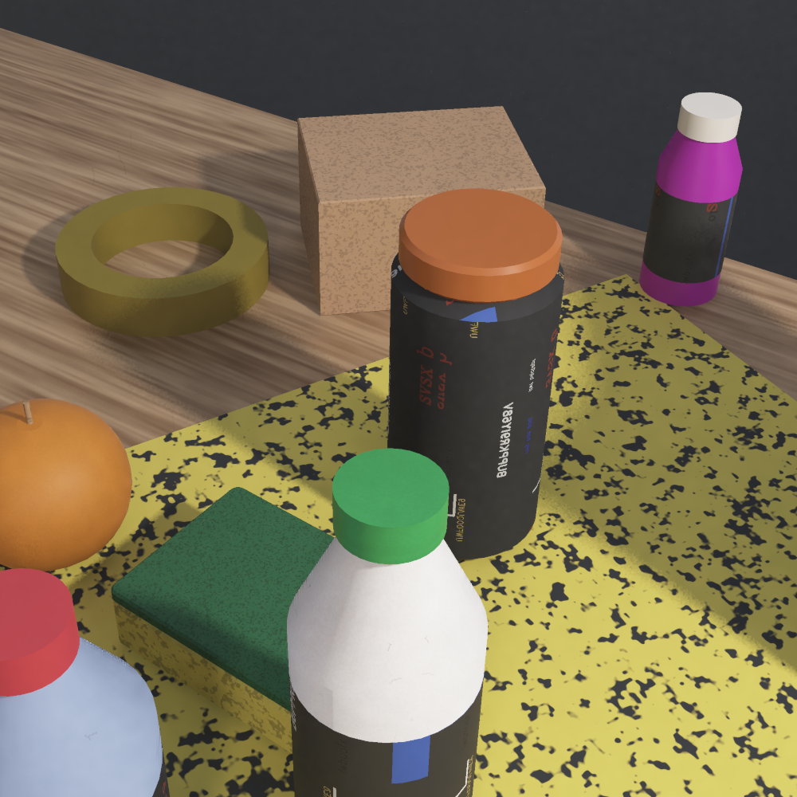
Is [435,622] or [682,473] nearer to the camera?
[435,622]

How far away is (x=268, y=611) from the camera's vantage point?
0.48 meters

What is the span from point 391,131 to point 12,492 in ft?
1.03

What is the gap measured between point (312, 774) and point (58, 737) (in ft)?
0.28

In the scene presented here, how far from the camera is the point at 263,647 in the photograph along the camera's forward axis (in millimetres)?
468

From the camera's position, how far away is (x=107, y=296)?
0.66 meters

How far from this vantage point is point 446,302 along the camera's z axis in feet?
1.53

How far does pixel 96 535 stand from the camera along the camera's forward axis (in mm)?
514

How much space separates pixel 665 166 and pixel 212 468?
278 millimetres

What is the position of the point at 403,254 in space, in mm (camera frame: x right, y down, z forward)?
(2, -53, 473)

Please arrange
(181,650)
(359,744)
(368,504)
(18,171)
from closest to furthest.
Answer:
(368,504), (359,744), (181,650), (18,171)

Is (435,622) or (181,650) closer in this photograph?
(435,622)

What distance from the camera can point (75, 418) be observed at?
517 millimetres

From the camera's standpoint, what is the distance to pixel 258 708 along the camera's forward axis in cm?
46.5

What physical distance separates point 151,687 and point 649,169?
5.651ft

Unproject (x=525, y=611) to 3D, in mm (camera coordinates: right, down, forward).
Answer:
(52, 87, 526)

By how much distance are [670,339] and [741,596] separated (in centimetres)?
18.1

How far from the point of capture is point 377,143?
69.5cm

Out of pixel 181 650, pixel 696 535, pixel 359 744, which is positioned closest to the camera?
pixel 359 744

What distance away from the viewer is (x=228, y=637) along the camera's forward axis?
0.47 meters

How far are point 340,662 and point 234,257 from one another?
0.38 meters

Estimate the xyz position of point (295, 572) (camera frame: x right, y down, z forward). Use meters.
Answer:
(-0.040, 0.067, 0.497)
